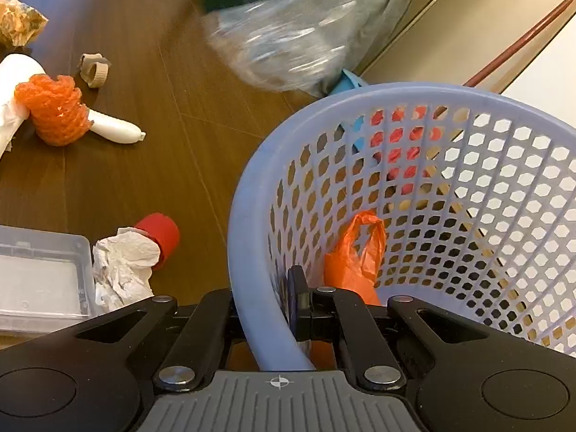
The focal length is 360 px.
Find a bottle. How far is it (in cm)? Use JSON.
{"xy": [284, 5], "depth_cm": 69.3}
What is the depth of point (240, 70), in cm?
63.4
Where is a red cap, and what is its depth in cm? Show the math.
Pixel: (162, 235)
Opposite edges: (150, 214), (169, 256)
Size in the image = √((169 − 150)² + (256 − 214)²) = 46 px
True size ≈ 3.3 cm
Depth = focal length × true size / size in the image = 360 × 3.3 / 46 = 25.8 cm
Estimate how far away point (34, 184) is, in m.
0.215
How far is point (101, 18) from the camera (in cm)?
43.1
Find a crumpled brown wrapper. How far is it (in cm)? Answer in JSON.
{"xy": [16, 18], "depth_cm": 24.2}
